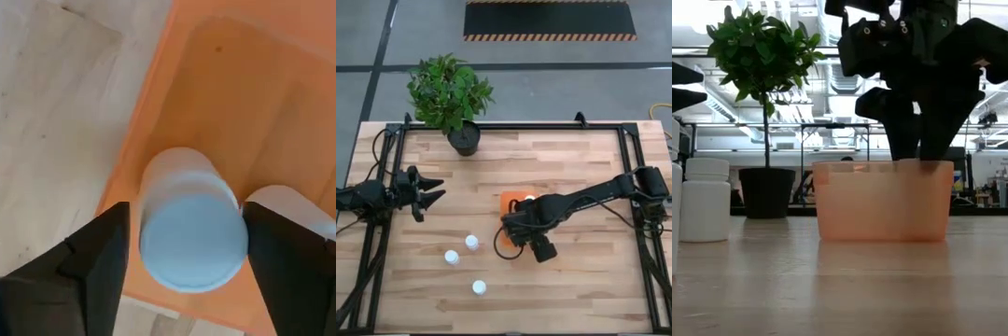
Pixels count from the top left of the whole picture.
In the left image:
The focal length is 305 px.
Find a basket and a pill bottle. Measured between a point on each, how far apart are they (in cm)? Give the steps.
Basket: at (306, 111), depth ≈ 16.2 cm
Pill bottle: at (192, 232), depth ≈ 9.3 cm
Difference across the image ≈ 8.4 cm
Depth difference = 16.2 − 9.3 = 6.9 cm
Straight-line distance = √(difference across the image² + depth difference²) = √(8.4² + 6.9²) = 10.9 cm
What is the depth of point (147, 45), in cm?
15.1
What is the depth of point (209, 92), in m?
0.158
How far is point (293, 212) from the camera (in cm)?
14.2
